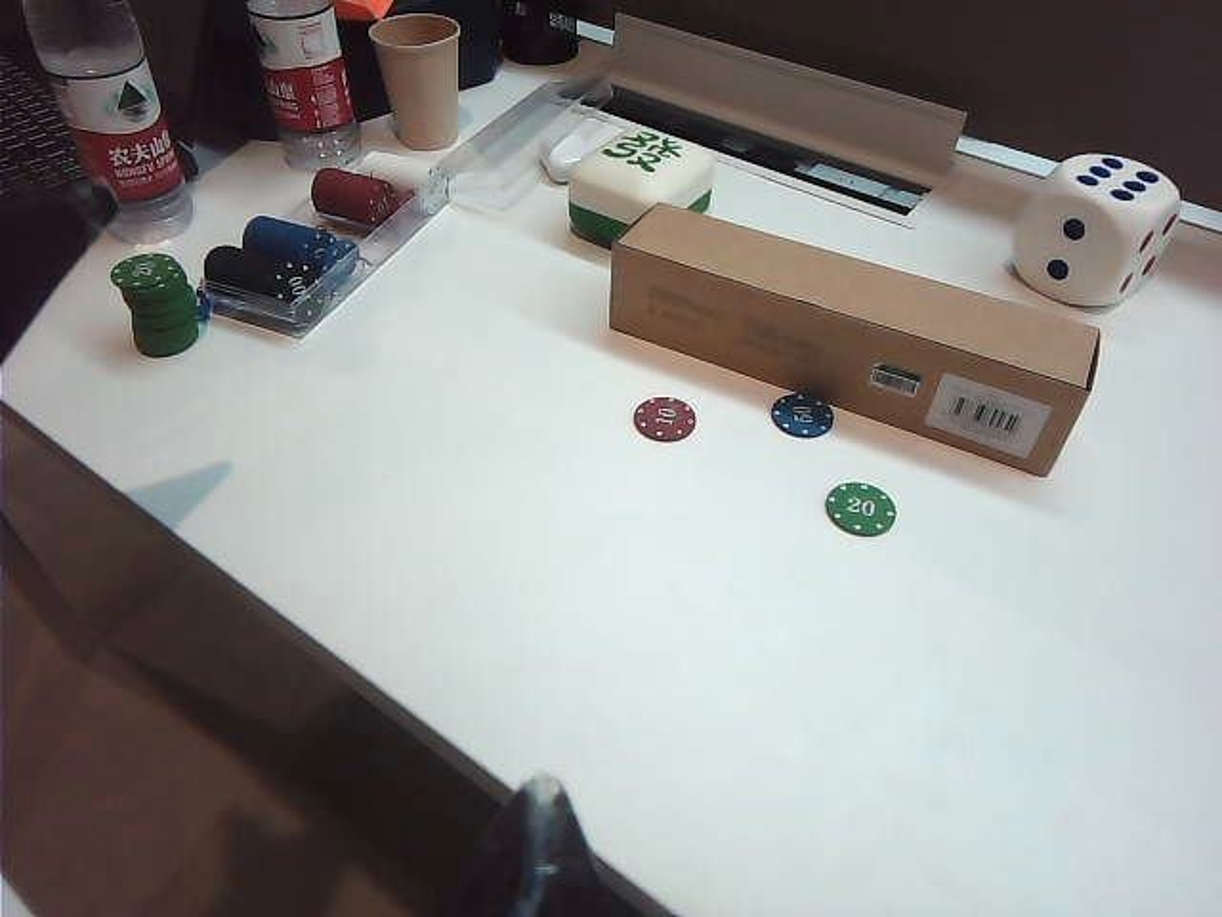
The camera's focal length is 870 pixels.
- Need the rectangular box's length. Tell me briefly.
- It comes to about 11.5 inches.
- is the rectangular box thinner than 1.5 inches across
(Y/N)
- N
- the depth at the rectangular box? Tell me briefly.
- Somewhere near 20.3 inches.
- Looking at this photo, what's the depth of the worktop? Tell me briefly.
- 16.9 inches or so.
